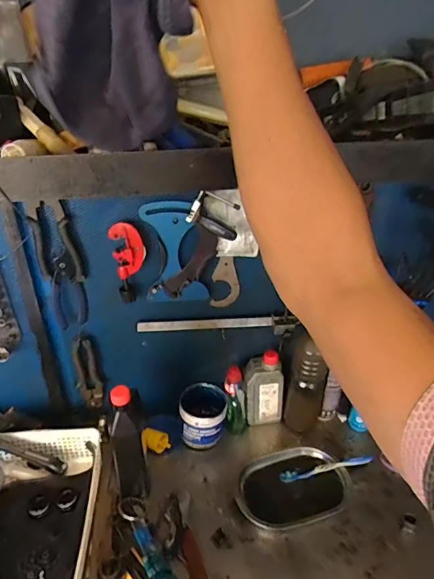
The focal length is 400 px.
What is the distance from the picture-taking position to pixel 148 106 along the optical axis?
40.3cm

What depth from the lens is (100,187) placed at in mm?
459

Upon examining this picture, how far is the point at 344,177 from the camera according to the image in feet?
0.996

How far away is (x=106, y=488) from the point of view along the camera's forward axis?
0.773 metres

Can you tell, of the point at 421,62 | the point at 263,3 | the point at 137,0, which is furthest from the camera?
the point at 421,62

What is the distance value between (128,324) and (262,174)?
544 mm

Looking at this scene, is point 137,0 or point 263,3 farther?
point 137,0

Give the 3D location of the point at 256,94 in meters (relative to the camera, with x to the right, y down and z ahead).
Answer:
(0.031, -0.150, 0.308)

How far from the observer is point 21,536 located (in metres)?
0.677

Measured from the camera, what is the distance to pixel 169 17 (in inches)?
12.35

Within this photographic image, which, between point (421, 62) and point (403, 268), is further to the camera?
point (403, 268)

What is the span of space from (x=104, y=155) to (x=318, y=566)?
0.696m

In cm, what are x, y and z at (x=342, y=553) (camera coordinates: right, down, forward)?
(21.0, 44.0, 66.9)

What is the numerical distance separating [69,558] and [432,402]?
68.2cm

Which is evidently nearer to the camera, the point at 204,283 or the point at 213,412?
the point at 204,283

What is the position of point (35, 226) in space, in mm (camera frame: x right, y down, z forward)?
(-309, -107, 681)

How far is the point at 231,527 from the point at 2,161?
669mm

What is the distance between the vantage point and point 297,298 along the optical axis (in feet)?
1.072

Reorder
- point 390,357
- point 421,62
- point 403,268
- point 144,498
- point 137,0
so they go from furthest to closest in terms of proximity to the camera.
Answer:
point 403,268 → point 144,498 → point 421,62 → point 137,0 → point 390,357

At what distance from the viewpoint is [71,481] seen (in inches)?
30.10

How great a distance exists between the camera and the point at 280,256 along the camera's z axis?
0.323 metres

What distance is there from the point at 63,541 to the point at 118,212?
0.572 metres

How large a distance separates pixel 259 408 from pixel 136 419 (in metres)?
0.309
